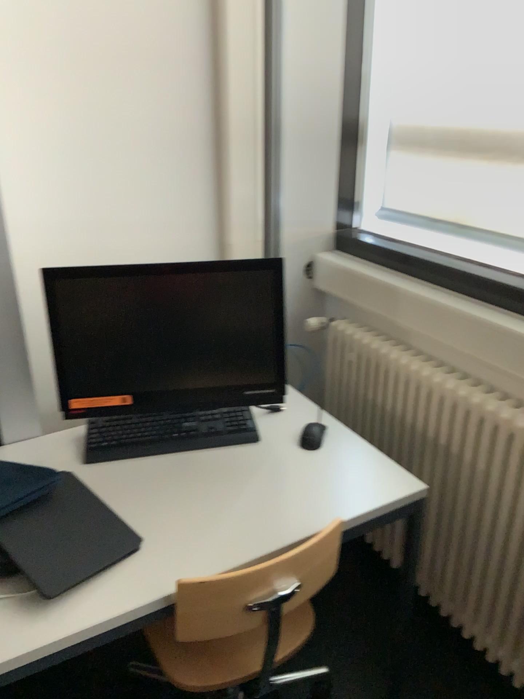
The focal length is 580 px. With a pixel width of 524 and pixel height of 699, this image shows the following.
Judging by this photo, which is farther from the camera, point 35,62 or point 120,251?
point 120,251

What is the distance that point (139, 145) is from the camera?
1.71 m

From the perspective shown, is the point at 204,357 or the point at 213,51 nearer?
the point at 204,357

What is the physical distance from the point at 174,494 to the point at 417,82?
1684 millimetres

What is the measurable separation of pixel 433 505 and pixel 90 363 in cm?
106

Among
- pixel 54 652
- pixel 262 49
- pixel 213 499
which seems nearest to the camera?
pixel 54 652

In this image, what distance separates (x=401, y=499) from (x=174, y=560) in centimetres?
53

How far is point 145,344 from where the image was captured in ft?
4.84

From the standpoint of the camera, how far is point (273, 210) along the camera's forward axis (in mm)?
2012

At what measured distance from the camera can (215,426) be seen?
157 cm

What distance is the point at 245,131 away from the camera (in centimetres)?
182

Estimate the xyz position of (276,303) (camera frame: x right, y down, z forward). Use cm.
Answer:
(4, -10, 149)

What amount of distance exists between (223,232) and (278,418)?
65cm

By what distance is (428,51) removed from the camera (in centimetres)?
211

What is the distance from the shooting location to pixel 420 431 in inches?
67.2

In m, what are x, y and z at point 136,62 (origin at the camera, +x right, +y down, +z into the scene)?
(-0.35, -0.78, 1.63)

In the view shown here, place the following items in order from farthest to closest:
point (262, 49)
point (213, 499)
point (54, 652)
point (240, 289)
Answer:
point (262, 49) → point (240, 289) → point (213, 499) → point (54, 652)

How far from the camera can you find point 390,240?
6.57ft

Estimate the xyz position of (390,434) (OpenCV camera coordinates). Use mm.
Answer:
(405, 289, 1829)

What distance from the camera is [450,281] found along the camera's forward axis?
169cm

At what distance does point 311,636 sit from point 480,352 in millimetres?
1041

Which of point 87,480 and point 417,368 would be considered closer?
point 87,480

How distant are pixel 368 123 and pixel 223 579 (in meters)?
1.70
